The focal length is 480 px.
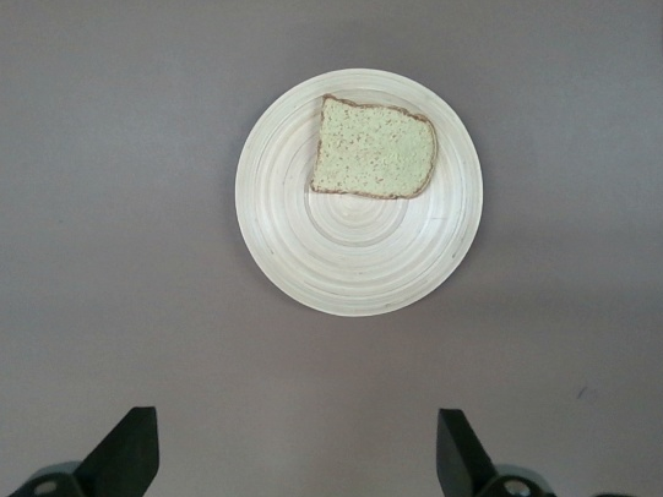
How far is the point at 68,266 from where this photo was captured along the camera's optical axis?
652 mm

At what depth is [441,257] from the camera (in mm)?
594

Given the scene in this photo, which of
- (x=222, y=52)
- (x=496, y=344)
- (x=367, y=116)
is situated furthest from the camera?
(x=496, y=344)

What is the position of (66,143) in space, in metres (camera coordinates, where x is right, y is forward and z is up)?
(-0.353, 0.628, 0.140)

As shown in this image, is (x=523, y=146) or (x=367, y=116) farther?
(x=523, y=146)

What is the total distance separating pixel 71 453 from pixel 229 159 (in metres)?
0.500

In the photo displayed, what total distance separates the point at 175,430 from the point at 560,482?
0.558 metres

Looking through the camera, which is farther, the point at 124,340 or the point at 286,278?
the point at 124,340

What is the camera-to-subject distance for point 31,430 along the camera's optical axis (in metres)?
0.692

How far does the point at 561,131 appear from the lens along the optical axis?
1.967 feet

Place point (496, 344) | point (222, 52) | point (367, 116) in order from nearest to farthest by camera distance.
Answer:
point (367, 116), point (222, 52), point (496, 344)

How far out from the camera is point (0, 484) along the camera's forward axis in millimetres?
708

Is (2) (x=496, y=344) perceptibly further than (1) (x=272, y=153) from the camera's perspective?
Yes

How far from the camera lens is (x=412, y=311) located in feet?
2.119

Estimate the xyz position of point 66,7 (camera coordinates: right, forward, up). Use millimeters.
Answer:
(-337, 602, 307)

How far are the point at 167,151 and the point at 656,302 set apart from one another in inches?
26.56

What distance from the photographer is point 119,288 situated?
65.4cm

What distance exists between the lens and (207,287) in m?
0.651

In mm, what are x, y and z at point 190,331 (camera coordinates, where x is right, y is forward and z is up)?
(-197, 660, -116)

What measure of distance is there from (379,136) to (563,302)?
331 millimetres

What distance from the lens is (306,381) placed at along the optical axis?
66.4 centimetres

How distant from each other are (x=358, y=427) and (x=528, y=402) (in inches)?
9.43

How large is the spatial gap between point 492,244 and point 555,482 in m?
0.360
